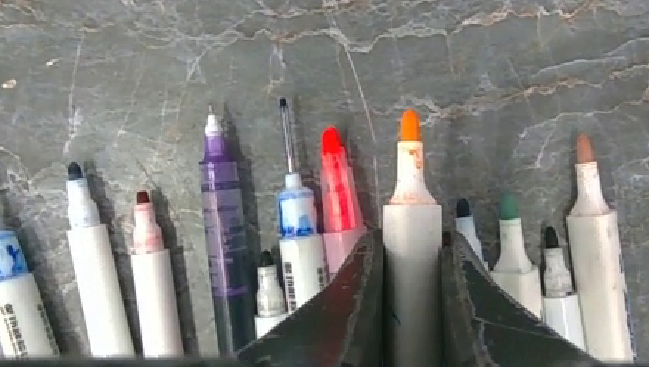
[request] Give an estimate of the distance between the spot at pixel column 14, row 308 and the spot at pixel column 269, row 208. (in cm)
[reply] Looks like 6.6 cm.
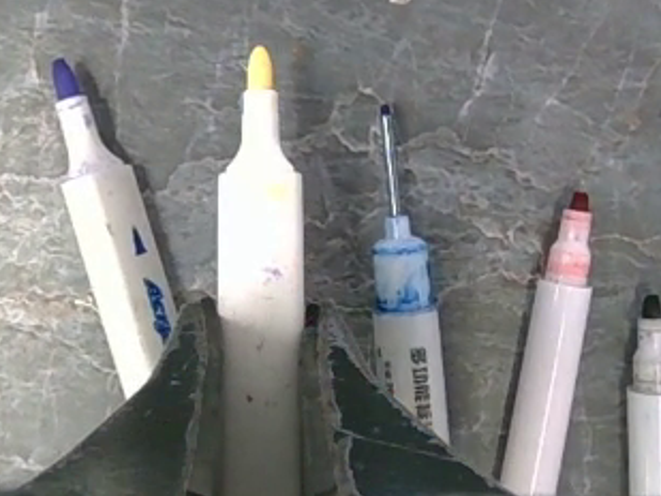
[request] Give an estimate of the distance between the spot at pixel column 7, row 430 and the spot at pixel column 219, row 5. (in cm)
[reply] Looks like 8.6 cm.
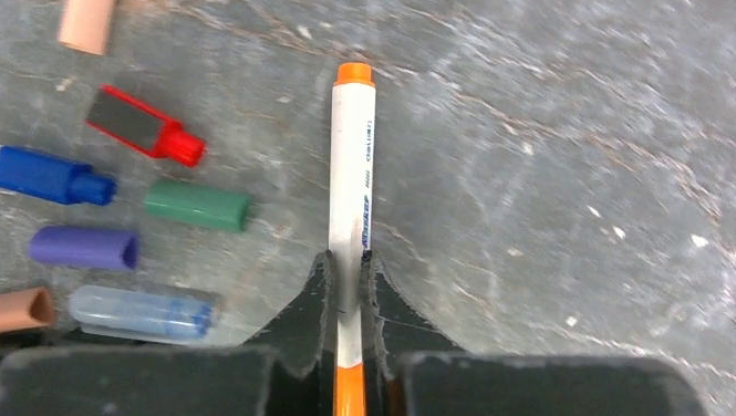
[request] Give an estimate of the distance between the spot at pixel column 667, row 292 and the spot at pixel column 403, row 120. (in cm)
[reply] Looks like 10.4 cm.
